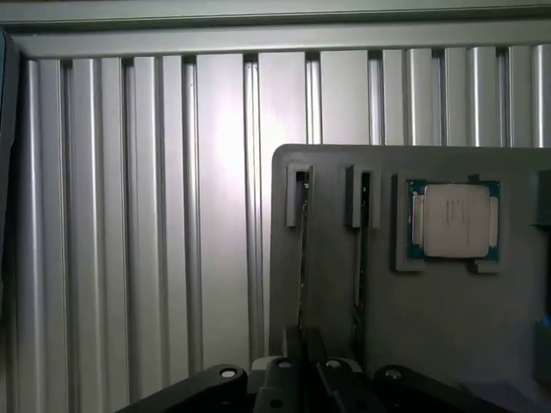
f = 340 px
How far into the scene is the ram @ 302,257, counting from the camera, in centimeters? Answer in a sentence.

The ram @ 302,257 sits 20.6 cm from the camera.

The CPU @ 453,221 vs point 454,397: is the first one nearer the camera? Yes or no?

no

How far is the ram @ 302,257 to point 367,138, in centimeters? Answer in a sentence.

The direct distance between the ram @ 302,257 and point 367,138 works out to 8.6 cm.

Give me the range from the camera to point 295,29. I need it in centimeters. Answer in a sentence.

The camera sees point 295,29 at a depth of 21.6 cm.

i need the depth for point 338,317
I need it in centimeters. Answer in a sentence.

Relative to the camera, point 338,317 sits at a depth of 20.7 cm.

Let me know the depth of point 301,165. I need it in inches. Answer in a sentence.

Measured from the camera, point 301,165 is 7.3 in away.

